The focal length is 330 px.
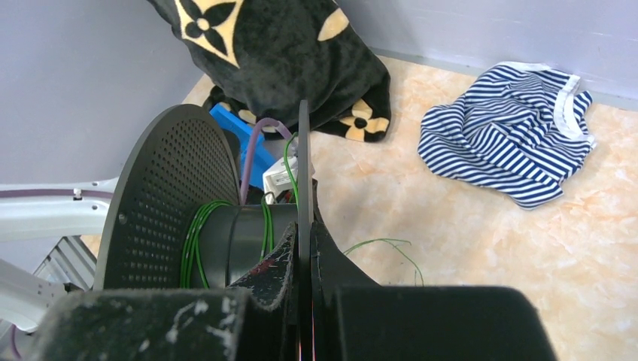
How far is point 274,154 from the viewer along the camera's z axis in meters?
0.677

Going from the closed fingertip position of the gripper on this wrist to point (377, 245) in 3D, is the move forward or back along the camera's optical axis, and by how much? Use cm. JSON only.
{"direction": "forward", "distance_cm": 37.6}

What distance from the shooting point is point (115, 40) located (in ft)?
2.415

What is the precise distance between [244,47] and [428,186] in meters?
0.372

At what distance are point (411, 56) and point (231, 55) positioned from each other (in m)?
0.369

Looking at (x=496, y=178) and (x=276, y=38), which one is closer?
(x=496, y=178)

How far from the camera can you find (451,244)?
0.485 meters

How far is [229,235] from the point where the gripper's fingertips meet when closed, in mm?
45

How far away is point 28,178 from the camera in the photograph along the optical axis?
2.345ft

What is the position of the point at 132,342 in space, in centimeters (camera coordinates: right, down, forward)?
(-1.7, 1.5, 3.0)

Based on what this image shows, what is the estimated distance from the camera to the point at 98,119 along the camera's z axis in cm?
77.5

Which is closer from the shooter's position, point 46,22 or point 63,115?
point 46,22

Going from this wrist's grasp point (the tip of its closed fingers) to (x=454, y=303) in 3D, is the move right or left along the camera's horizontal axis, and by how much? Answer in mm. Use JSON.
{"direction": "right", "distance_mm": 18}

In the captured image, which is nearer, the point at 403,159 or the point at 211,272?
the point at 211,272

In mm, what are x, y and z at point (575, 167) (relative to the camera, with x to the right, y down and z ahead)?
(344, -21, 431)

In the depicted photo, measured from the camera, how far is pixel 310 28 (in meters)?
0.542

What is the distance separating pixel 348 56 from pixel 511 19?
262 mm

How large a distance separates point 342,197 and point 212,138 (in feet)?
1.344

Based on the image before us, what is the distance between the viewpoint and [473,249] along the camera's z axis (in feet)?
1.546

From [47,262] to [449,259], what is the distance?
93.1 cm

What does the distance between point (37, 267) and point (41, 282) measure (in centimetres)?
42.1

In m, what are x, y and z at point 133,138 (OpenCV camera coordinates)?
(-0.493, -0.119, 0.858)

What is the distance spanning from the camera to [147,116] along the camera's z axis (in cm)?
86.4

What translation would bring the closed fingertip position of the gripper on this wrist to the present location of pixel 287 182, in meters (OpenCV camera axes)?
(-0.035, -0.021, 0.243)

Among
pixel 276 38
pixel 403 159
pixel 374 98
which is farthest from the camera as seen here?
pixel 374 98

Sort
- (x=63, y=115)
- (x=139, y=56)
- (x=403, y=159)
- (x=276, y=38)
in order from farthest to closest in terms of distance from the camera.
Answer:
(x=139, y=56) > (x=63, y=115) > (x=403, y=159) > (x=276, y=38)

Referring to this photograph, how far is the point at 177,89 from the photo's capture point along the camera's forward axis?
89.9cm
